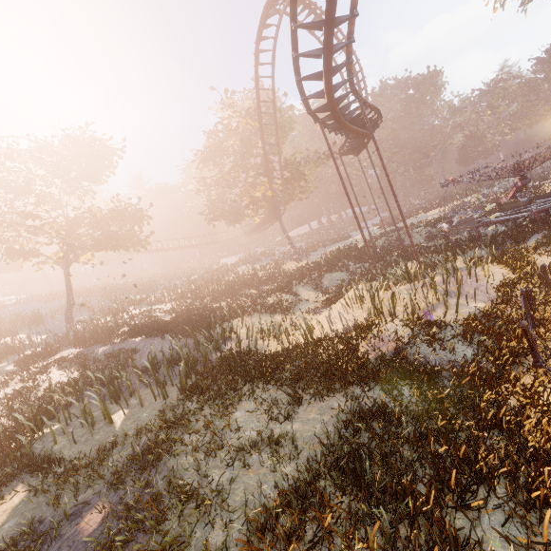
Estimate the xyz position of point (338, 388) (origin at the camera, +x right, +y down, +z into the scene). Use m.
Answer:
(1.72, 3.06, 8.34)

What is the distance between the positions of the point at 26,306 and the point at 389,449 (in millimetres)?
51266

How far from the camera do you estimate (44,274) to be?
2240 inches

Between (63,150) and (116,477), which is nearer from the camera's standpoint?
(116,477)

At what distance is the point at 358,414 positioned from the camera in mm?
6505

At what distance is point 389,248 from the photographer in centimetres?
2837

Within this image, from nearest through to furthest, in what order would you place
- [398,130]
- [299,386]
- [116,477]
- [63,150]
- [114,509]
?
[114,509] → [116,477] → [299,386] → [63,150] → [398,130]

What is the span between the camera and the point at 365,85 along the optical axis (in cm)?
3050

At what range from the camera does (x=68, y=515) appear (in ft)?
19.5

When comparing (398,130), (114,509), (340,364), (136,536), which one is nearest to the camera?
(136,536)

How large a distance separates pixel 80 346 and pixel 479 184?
51.2 metres

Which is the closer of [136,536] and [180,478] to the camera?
[136,536]

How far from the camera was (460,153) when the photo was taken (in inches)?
2340

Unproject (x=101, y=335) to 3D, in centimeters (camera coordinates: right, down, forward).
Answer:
(-1246, 431, 2186)

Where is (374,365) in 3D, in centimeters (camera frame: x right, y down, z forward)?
(265, 239, 815)

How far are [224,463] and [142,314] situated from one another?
2328cm

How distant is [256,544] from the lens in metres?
4.24

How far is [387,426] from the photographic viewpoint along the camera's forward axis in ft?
19.8

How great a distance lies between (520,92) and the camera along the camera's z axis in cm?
6227

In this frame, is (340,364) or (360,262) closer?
(340,364)

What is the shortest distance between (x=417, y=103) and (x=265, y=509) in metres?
84.6

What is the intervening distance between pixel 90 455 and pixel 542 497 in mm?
9247

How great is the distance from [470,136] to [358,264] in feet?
171
